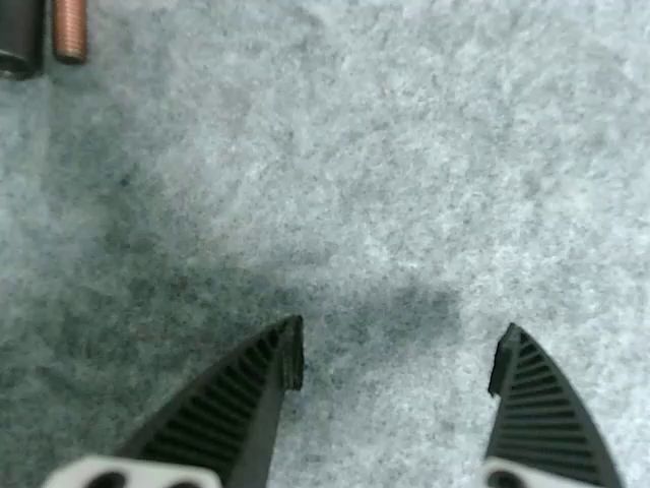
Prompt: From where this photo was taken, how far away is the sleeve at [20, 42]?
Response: 131 mm

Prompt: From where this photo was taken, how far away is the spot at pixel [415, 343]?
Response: 137 mm

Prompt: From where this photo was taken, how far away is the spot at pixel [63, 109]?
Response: 142 mm

